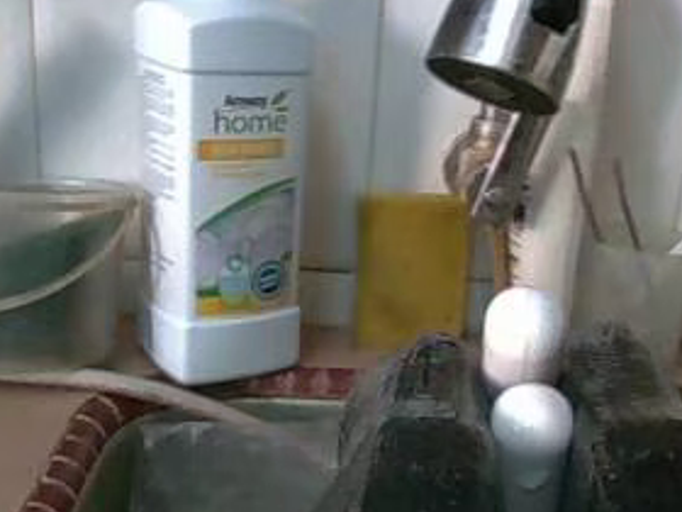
- depth to the point at (407, 374): 8.9 cm
- camera-to-point at (35, 357) distance: 49.0 cm
- the point at (69, 201) distance from the point at (407, 374): 42.0 cm
- more distant of the point at (668, 476) / the point at (140, 230): the point at (140, 230)
- the point at (62, 37) z-depth: 56.1 cm
